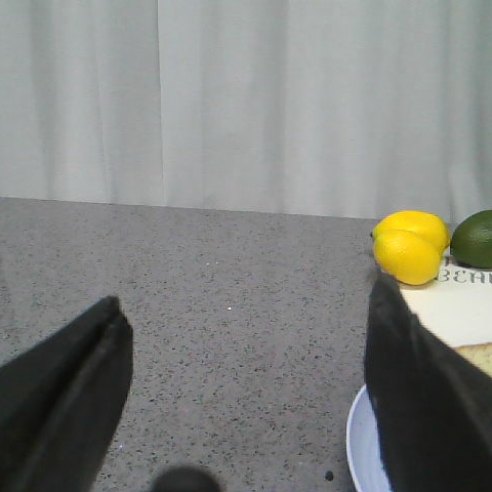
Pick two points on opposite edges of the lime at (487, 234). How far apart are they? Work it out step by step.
Actual span ≈ 7.0 cm
Edge pixels: (487, 210), (487, 270)
Apparent span = 270 - 210 = 60 px
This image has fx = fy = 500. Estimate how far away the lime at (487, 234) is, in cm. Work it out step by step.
Distance = focal length × actual span / apparent span = 500 × 7.0 / 60 = 58.3 cm
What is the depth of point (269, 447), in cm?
35.4
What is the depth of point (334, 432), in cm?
36.9
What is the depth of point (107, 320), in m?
0.097
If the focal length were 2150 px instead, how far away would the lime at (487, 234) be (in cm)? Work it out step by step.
Distance = focal length × actual span / apparent span = 2150 × 7.0 / 60 = 250.8 cm
